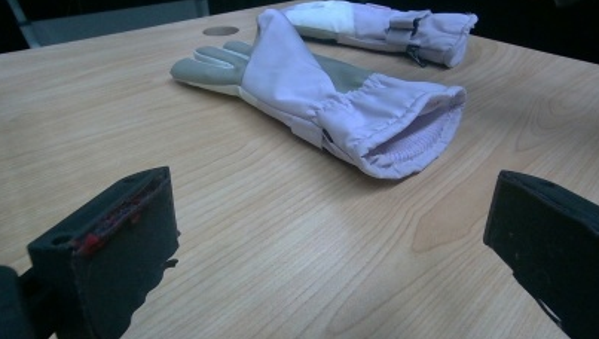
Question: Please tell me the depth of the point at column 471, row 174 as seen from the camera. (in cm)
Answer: 20 centimetres

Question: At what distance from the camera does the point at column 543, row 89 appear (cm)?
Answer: 30 centimetres

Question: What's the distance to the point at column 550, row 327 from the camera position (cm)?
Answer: 13 centimetres

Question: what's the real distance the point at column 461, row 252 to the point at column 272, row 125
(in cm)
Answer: 16 centimetres

